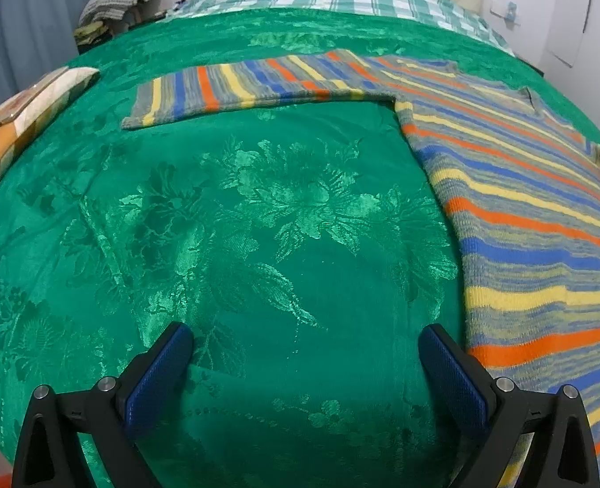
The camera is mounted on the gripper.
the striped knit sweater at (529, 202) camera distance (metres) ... 0.145
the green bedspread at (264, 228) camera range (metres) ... 0.132
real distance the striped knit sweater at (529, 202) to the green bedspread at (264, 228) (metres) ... 0.187
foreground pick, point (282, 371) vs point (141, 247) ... point (282, 371)
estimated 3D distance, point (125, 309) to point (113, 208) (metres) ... 0.070
